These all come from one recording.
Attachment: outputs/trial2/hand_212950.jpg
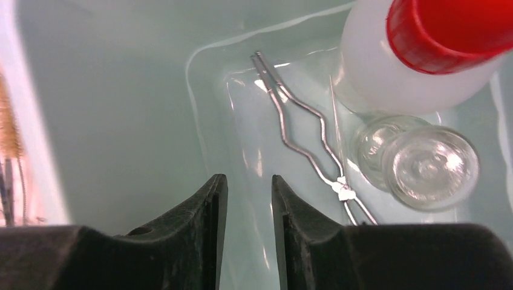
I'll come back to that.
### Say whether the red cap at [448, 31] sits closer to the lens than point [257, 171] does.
Yes.

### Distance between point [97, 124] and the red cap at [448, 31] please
12.0 centimetres.

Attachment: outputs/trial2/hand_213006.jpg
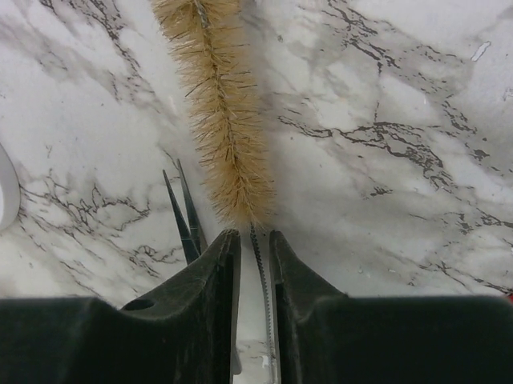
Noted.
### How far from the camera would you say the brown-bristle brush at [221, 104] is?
13.6 centimetres.

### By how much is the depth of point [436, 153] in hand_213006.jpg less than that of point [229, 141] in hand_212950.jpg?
9.0 centimetres.

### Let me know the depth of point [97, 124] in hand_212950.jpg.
10.5 centimetres.

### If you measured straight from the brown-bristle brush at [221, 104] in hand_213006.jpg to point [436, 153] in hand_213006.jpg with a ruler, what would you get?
8.2 centimetres.

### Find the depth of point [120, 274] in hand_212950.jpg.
4.6 centimetres.

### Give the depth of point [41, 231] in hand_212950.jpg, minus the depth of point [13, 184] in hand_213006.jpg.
-14.4 centimetres.

